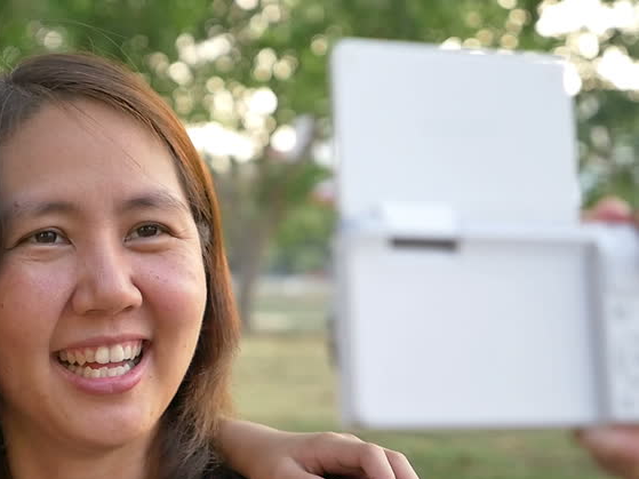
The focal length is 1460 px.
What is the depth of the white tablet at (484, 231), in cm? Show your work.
Opposite edges: (467, 50), (467, 425)
True size: about 13.8 cm
Apparent size = 425 - 50 = 375 px
Distance = focal length * true size / apparent size = 1460 * 13.8 / 375 = 53.7 cm
